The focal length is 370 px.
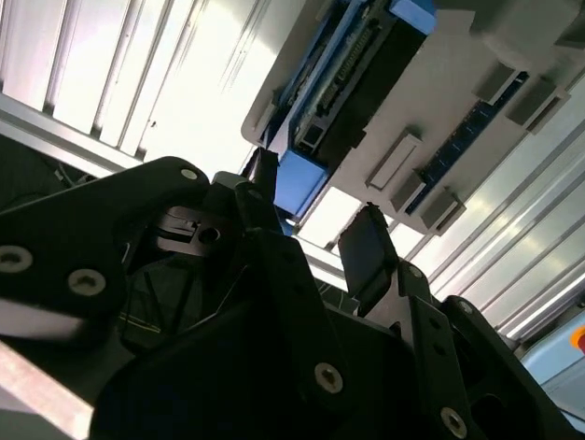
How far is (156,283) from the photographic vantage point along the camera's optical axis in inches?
53.90

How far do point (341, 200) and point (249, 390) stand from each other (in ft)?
0.968

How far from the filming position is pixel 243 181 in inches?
4.83

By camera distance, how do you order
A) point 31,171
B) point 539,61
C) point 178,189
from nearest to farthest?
point 178,189 < point 539,61 < point 31,171

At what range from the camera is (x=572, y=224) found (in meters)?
0.364

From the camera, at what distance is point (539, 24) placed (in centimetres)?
14.4

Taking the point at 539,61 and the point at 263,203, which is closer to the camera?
the point at 263,203

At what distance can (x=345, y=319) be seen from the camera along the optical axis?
0.291 feet

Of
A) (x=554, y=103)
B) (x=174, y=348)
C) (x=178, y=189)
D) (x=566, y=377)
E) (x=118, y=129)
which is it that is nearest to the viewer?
(x=174, y=348)

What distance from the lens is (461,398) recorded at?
0.074 metres

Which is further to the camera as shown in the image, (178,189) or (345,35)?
(345,35)

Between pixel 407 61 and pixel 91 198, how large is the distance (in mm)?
121

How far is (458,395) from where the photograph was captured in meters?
0.074

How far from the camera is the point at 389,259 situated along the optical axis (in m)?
0.123

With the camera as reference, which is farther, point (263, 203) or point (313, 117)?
point (313, 117)

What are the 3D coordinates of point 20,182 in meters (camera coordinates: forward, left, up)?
(1.226, 0.916, 0.126)

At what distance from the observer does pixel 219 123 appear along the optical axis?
0.311m

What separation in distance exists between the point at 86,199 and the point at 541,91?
1.055 ft

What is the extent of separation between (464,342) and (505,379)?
1.4cm

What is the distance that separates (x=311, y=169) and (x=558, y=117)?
27.0 centimetres

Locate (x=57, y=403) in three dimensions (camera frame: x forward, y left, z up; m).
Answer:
(0.056, 0.036, -0.028)

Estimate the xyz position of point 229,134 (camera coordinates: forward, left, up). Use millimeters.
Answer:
(316, 54, 73)

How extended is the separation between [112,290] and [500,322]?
18.76 inches
